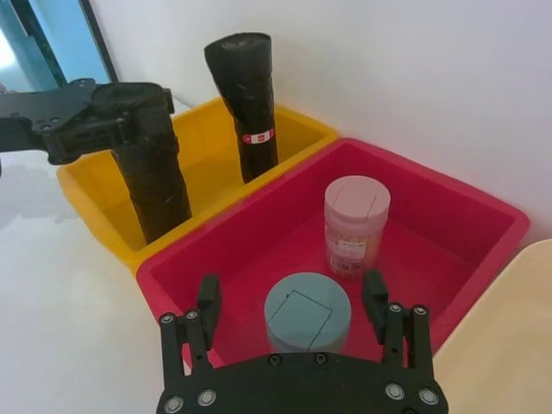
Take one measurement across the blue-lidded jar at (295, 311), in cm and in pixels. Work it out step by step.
Actual size: about 4.7 cm
Endpoints: (265, 311), (350, 313)
Size in the image = sqrt((350 - 265)^2 + (313 - 311)^2) = 85 px
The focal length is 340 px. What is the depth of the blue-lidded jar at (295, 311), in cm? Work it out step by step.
Depth = focal length * actual size / size in the image = 340 * 4.7 / 85 = 18.8 cm
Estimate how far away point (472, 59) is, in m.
0.235
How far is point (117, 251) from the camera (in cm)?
24.9
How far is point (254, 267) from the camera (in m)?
0.311
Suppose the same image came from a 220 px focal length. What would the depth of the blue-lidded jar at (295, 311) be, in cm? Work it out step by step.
Depth = focal length * actual size / size in the image = 220 * 4.7 / 85 = 12.2 cm
